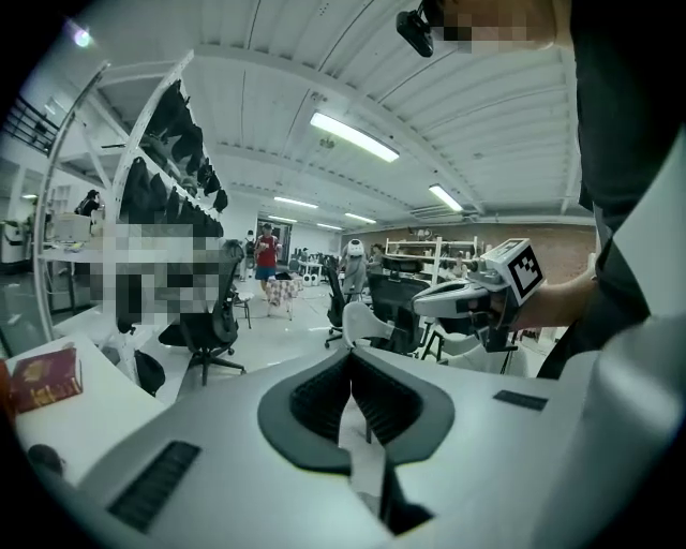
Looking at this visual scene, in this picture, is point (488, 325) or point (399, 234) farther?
point (399, 234)

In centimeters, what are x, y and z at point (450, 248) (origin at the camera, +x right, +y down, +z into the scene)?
(272.9, -60.6, 376.9)

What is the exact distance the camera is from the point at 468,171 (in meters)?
2.169

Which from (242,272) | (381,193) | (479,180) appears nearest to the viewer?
(479,180)

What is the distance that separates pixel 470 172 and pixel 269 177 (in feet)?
14.387

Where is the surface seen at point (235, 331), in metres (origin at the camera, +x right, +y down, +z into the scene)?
(-0.879, 0.482, 1.106)

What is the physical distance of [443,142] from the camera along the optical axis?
173.0 centimetres

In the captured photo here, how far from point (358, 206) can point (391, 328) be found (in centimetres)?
451.7

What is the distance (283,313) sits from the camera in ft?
9.110

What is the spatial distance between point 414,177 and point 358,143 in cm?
174.1

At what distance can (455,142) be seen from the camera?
65.06 inches

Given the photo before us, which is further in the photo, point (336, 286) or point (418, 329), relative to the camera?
point (336, 286)

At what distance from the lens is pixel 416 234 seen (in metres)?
4.545

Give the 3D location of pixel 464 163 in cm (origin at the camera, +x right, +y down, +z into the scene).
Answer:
(196.3, -178.6, 202.3)

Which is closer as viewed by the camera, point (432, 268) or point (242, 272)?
point (432, 268)

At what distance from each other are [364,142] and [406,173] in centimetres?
152.7

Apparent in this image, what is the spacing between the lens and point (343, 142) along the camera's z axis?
7.092 feet

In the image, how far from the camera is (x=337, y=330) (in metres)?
2.363

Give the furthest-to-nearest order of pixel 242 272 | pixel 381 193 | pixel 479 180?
pixel 242 272
pixel 381 193
pixel 479 180

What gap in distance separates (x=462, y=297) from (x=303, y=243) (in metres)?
5.233

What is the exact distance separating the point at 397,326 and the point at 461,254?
2.769m

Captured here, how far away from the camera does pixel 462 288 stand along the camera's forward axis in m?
0.205

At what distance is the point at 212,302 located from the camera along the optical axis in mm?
916
